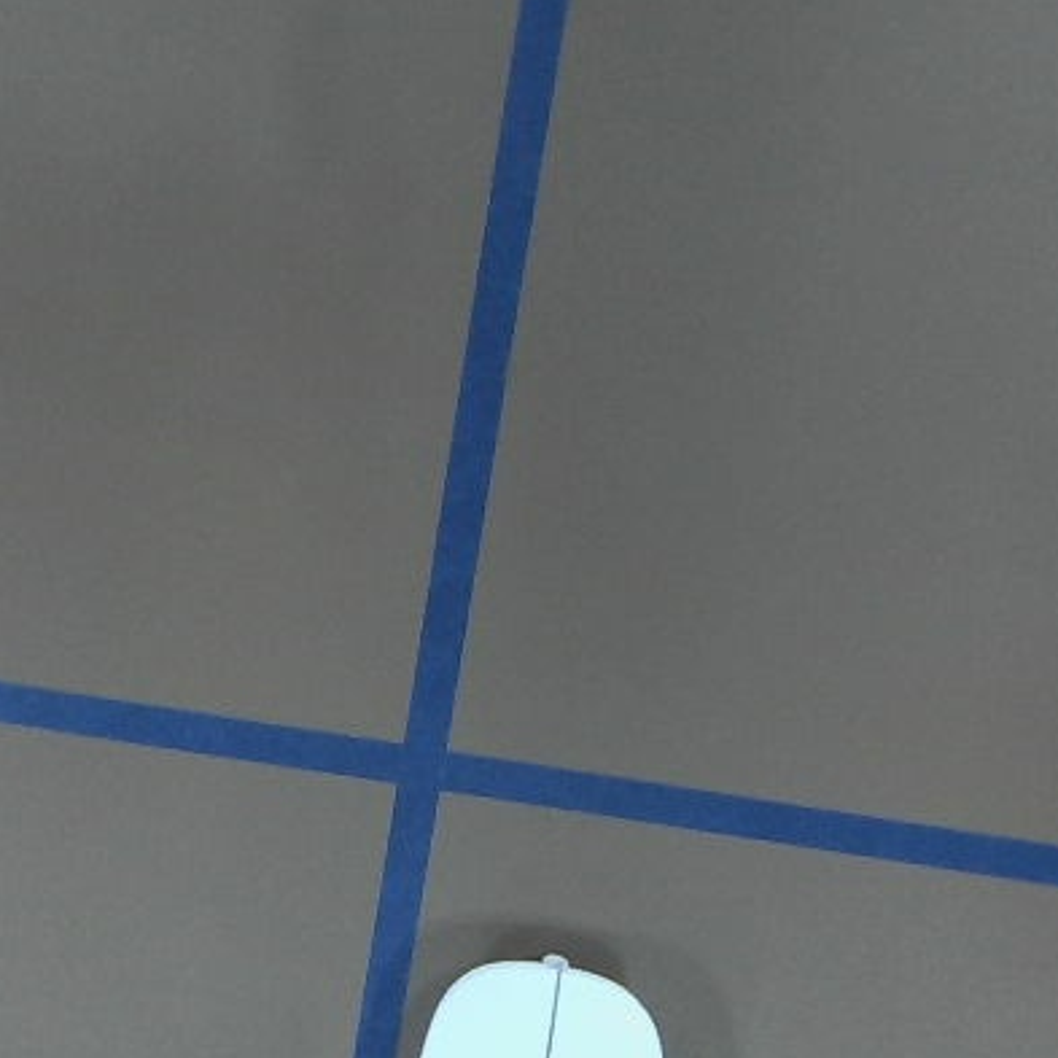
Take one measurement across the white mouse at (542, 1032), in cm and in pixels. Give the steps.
Actual span ≈ 5.1 cm
Edge pixels: (429, 1032), (655, 1032)
Apparent span = 655 - 429 = 226 px
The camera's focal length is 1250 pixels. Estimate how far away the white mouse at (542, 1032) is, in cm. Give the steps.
Depth = focal length * actual span / apparent span = 1250 * 5.1 / 226 = 28.2 cm
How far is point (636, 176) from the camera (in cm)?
26.9
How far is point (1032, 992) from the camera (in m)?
0.30
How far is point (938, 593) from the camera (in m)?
0.28
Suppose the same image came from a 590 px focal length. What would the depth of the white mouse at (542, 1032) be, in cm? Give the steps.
Depth = focal length * actual span / apparent span = 590 * 5.1 / 226 = 13.3 cm
